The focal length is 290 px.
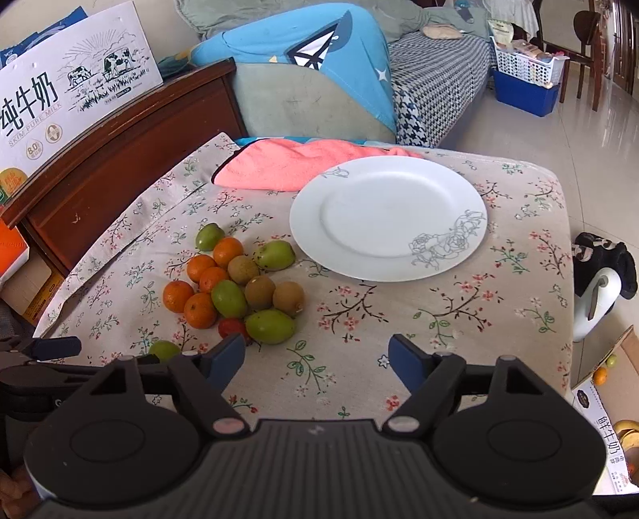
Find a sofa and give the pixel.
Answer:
(399, 80)

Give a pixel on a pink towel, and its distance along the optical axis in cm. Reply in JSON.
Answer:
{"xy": [287, 165], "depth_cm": 38.2}

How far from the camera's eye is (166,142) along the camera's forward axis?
17.27 inches

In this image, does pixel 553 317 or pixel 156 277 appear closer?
pixel 553 317

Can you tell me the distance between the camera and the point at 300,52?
1.274 feet

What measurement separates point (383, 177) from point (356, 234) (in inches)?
4.15

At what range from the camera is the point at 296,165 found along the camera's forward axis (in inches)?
14.91

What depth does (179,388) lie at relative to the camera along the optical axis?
70mm

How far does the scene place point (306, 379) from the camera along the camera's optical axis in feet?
0.680

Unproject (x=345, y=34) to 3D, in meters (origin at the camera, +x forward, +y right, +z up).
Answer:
(0.336, 0.045, 0.344)

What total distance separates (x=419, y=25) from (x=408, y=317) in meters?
1.844

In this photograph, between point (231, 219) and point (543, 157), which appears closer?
point (231, 219)

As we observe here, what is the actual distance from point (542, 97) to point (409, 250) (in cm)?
163.0

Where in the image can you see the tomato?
(232,326)

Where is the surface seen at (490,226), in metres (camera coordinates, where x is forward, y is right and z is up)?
(0.270, 0.182, 0.044)

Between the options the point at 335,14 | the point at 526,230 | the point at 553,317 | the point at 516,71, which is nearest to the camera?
the point at 553,317

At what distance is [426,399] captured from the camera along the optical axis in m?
0.066

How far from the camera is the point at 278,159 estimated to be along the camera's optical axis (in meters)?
0.396

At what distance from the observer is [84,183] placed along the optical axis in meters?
0.339

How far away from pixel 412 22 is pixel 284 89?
1417mm

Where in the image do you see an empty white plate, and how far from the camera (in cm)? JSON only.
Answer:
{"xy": [388, 218], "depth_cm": 30.0}

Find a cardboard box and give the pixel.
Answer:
(607, 383)

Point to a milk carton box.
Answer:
(72, 88)
